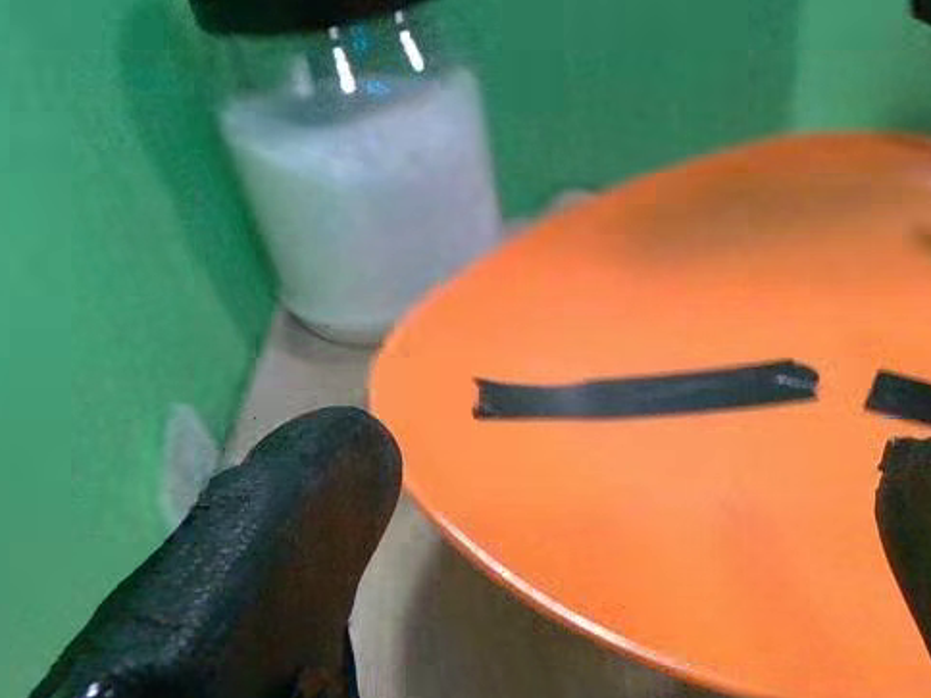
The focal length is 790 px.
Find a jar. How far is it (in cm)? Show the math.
Position in the image: (347, 104)
Opposite edges: (229, 149), (477, 87)
Apparent size = √((477 − 229)² + (149 − 87)²) = 256 px
Real size ≈ 10.1 cm
Depth = focal length × real size / apparent size = 790 × 10.1 / 256 = 31.2 cm
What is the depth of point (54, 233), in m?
0.238
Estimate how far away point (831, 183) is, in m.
0.270
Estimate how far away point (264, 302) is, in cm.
35.6
